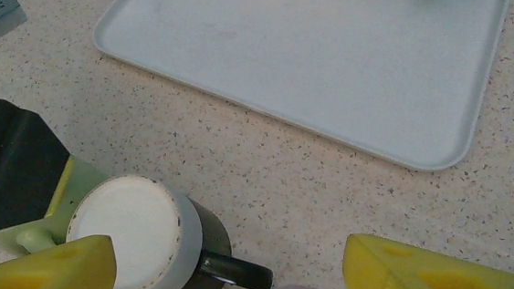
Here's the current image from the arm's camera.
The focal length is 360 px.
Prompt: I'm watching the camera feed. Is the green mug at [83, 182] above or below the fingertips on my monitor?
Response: Above.

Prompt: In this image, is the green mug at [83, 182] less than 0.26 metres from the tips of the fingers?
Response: Yes.

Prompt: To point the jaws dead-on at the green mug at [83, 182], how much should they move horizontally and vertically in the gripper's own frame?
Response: 0.099 metres left and 0.076 metres down.

